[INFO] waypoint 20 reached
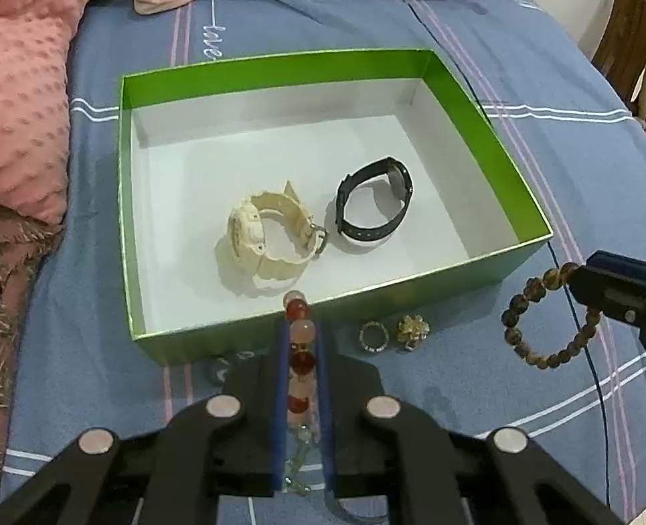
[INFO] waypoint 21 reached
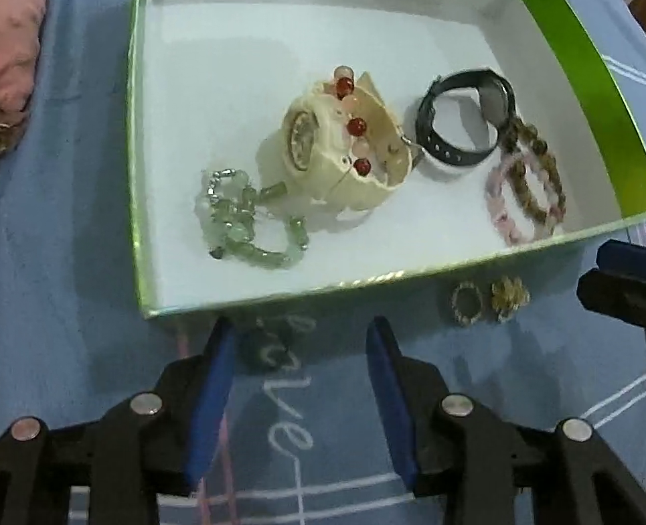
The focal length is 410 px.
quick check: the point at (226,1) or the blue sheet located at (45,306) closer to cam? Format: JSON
{"value": "blue sheet located at (45,306)"}

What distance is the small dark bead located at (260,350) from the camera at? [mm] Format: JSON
{"value_mm": 174}

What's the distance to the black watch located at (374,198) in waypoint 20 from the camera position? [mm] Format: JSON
{"value_mm": 333}

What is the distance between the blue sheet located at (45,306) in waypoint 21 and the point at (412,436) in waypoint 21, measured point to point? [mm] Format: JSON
{"value_mm": 156}

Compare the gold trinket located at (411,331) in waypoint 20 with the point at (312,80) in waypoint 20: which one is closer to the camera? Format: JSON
{"value": "gold trinket located at (411,331) in waypoint 20"}

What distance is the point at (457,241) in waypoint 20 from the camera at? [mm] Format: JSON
{"value_mm": 327}

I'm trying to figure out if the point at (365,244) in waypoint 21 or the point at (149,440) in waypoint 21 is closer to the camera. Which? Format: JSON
{"value": "point at (149,440) in waypoint 21"}

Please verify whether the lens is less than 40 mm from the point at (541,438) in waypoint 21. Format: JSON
{"value": false}

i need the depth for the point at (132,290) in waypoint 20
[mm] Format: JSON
{"value_mm": 206}

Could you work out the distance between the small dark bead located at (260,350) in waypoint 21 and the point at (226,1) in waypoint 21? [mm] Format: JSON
{"value_mm": 201}

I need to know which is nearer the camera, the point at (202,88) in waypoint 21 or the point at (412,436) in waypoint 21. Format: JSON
{"value": "point at (412,436) in waypoint 21"}

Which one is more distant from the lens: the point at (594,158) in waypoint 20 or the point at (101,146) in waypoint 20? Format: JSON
{"value": "point at (594,158) in waypoint 20"}

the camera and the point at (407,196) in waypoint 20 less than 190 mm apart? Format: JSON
{"value": false}

